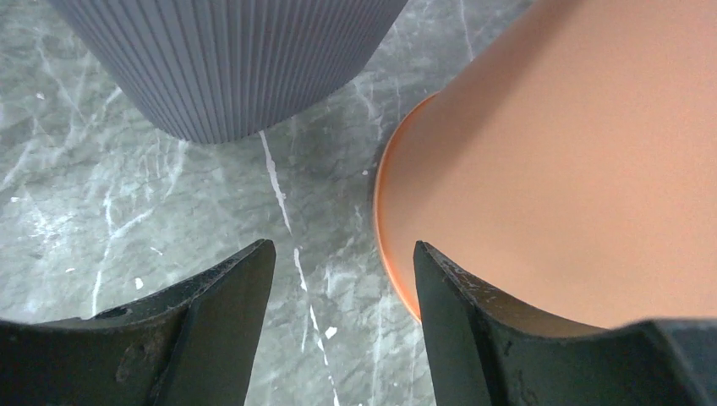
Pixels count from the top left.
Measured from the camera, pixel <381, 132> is 30.2cm away.
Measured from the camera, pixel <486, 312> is 7.7cm away.
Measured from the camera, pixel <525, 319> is 7.3cm away.
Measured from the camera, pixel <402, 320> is 27.1cm away.
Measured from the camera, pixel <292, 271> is 25.8cm away.
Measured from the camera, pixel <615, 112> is 11.3cm away.
